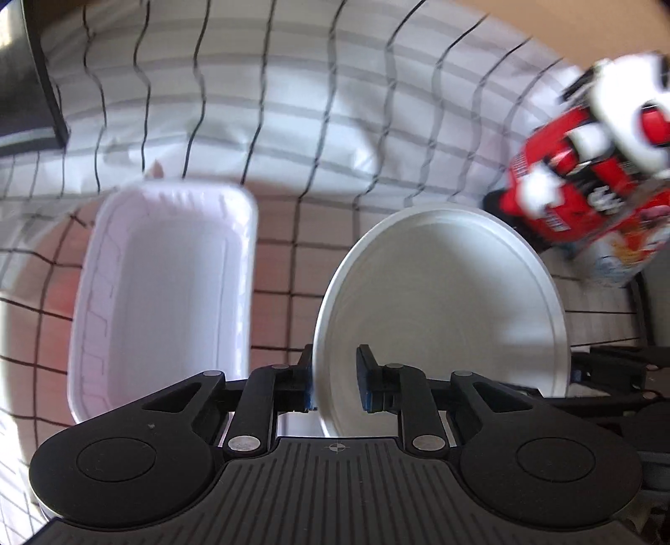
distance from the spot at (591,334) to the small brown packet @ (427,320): no small brown packet visible
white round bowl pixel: (443,310)
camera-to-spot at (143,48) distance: 146 millimeters
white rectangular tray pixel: (163,294)
